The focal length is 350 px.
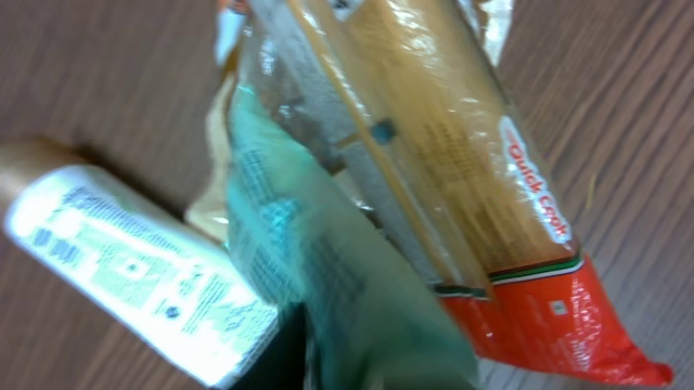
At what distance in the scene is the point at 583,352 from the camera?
5.29 inches

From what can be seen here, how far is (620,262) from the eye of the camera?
7.80 inches

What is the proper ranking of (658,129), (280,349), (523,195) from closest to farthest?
(280,349) → (523,195) → (658,129)

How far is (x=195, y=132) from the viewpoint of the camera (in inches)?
8.04

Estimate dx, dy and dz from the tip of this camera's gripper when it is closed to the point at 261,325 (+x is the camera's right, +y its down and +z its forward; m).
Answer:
(-0.041, 0.031, 0.081)

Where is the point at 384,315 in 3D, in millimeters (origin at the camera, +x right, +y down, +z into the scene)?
(8, 25, 72)

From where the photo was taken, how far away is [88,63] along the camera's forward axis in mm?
204

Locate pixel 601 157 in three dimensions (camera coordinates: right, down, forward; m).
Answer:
(0.145, -0.020, 0.196)

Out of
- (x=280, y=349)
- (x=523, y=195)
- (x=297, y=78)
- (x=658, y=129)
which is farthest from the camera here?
(x=658, y=129)

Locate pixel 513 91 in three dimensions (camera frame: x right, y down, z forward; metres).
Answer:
(0.095, -0.057, 0.196)

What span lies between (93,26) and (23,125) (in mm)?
72

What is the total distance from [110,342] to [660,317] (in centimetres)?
32.4

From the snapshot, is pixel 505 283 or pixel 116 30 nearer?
pixel 505 283

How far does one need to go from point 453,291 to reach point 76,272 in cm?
17.8

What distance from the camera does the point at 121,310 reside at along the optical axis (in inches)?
6.82

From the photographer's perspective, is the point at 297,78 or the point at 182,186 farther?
the point at 182,186

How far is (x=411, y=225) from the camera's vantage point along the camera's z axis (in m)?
0.155

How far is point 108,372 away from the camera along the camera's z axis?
0.213 metres

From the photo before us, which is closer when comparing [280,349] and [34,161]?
[280,349]

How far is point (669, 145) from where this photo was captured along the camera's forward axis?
0.195 metres

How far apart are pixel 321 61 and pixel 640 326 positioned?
0.750 ft

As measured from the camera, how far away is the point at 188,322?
0.567 feet

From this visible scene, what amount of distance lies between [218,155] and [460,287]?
0.139 m

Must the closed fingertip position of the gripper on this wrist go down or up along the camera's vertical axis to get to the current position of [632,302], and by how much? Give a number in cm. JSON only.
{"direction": "down", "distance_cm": 2.8}

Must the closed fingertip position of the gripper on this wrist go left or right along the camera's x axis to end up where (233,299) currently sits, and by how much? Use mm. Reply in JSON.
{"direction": "left", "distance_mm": 54}

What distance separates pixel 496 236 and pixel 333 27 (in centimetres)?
10.3

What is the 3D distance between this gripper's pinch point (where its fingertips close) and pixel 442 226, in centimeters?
7.0
